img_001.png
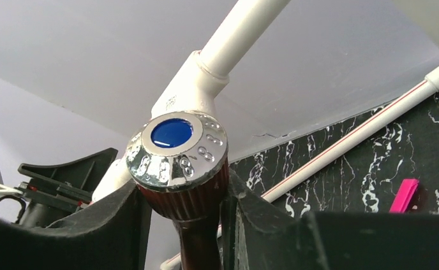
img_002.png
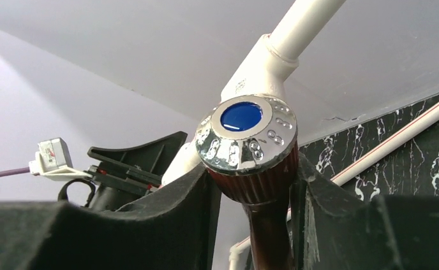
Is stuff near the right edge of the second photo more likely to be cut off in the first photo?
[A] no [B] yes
A
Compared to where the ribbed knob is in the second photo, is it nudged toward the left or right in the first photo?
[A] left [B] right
A
